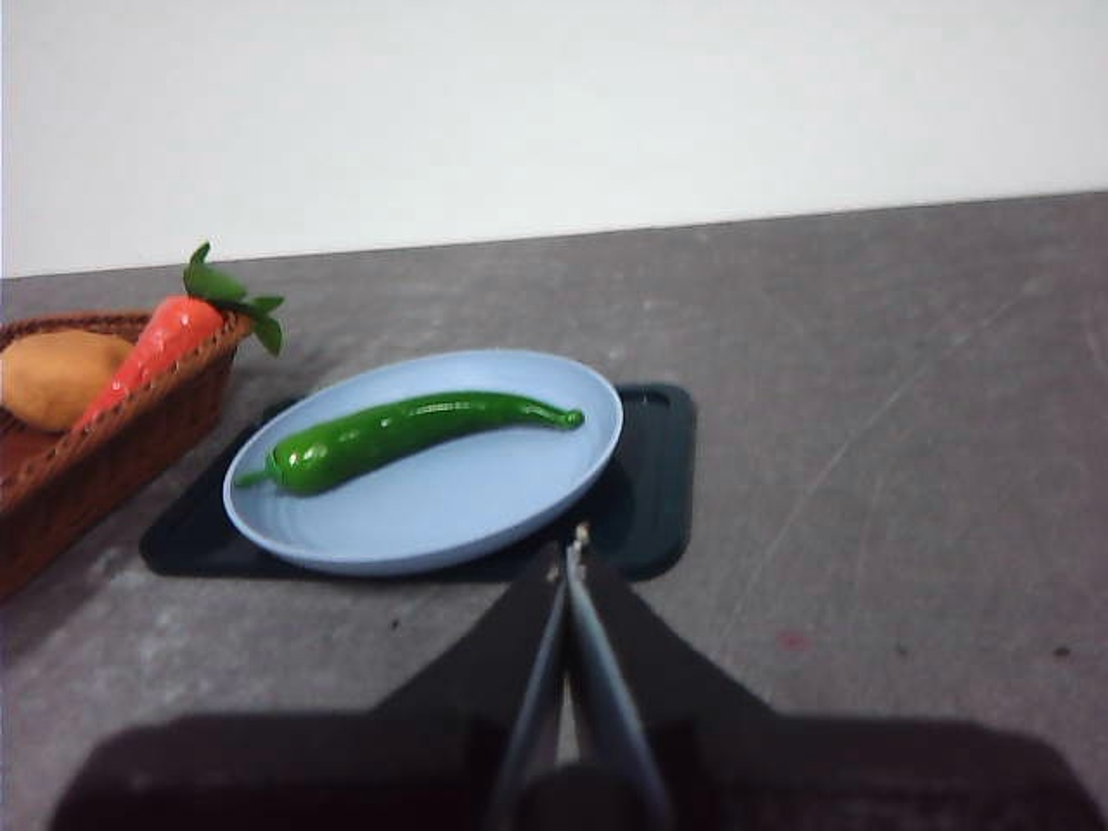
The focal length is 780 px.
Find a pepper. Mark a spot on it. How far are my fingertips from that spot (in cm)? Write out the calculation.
Where the fingertips would meet: at (574, 600), depth ≈ 12.3 cm
Pepper: at (314, 459), depth ≈ 39.2 cm
Forward = object depth - fingertip depth = 39.2 - 12.3 = 26.9 cm
Right of the fingertips ≈ -12.8 cm
Down from the fingertips ≈ -0.6 cm
Straight-line distance = √(forward² + right² + down²) = √(26.9² + (-12.8)² + (-0.6)²) = 29.8 cm
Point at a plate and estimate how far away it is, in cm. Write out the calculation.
Position in the image: (452, 502)
Edge pixels: (230, 519), (621, 407)
Size in the image = √((621 - 230)² + (519 - 407)²) = 407 px
Real size ≈ 19.2 cm
Distance = focal length × real size / size in the image = 780 × 19.2 / 407 = 36.8 cm
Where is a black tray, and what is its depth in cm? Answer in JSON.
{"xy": [636, 509], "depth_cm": 36.5}
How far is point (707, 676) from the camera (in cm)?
8.7
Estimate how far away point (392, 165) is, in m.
0.76
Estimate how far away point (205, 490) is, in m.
0.42
